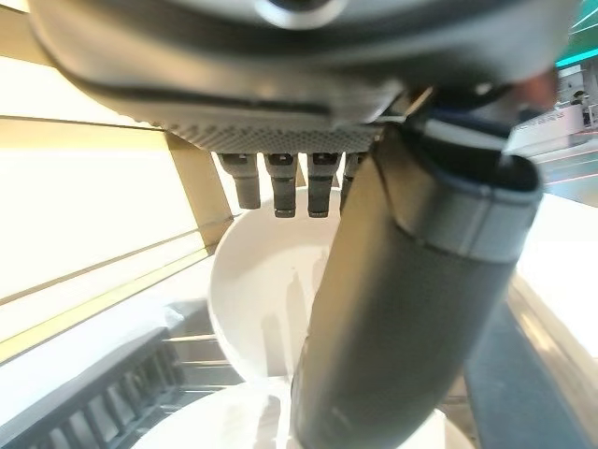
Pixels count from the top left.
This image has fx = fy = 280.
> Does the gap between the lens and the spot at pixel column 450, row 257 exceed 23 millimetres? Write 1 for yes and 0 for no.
1
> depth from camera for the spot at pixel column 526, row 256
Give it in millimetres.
roughly 225 millimetres
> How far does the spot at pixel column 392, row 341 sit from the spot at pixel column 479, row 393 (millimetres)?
roughly 104 millimetres
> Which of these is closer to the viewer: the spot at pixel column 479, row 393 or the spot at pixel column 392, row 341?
the spot at pixel column 392, row 341
